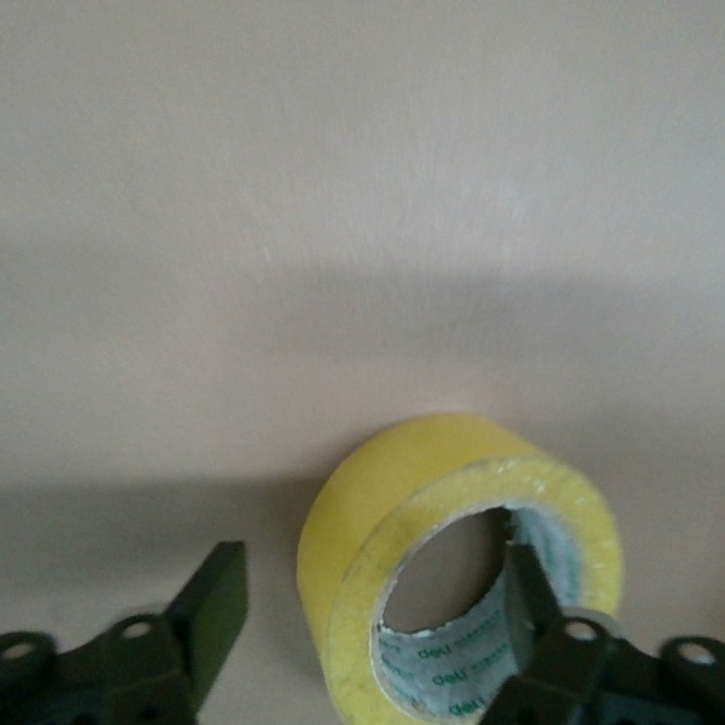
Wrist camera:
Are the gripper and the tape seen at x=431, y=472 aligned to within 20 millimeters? no
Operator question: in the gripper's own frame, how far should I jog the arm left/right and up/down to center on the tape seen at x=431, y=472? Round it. Go 0.02 meters to the right and 0.03 meters up.
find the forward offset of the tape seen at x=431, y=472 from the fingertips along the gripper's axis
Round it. Something like 0.01 meters.
